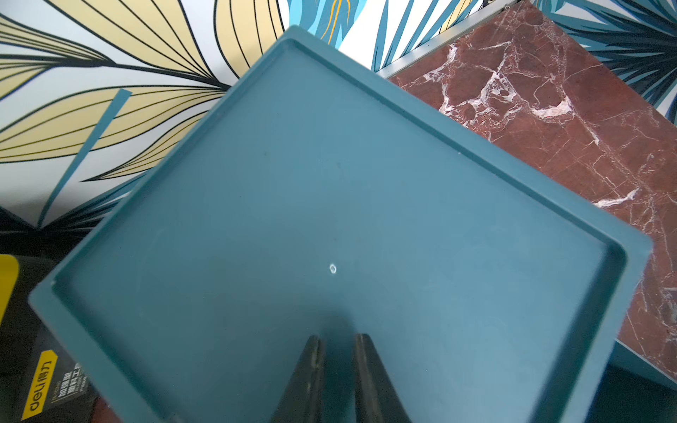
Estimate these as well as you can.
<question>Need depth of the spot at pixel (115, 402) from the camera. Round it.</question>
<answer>4 inches</answer>
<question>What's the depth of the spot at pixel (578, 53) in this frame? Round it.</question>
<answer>16 inches</answer>
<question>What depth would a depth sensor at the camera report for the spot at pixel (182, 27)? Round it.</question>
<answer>9 inches</answer>
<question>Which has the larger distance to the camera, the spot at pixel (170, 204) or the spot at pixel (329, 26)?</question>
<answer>the spot at pixel (329, 26)</answer>
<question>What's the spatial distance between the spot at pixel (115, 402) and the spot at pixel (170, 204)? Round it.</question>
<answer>3 inches</answer>
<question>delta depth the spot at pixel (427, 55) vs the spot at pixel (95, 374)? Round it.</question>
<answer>13 inches</answer>
